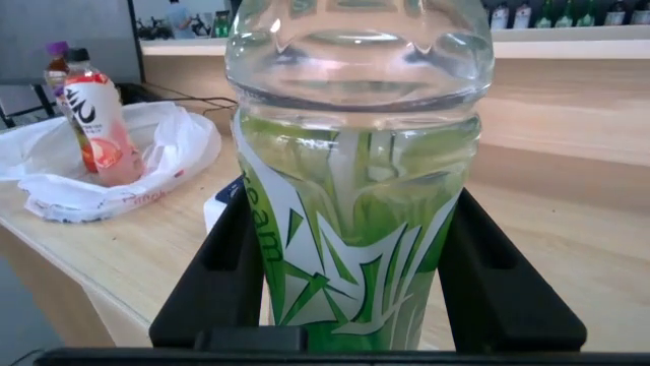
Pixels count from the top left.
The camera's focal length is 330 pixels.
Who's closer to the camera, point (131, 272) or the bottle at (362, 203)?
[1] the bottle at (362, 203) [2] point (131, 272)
[1]
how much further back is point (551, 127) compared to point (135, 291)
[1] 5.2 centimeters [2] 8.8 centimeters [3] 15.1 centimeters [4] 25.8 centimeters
[3]
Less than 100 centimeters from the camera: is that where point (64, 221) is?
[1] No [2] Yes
[2]
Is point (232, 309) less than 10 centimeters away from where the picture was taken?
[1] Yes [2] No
[1]
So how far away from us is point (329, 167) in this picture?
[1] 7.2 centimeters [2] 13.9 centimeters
[1]
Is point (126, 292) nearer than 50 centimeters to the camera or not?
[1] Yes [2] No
[1]
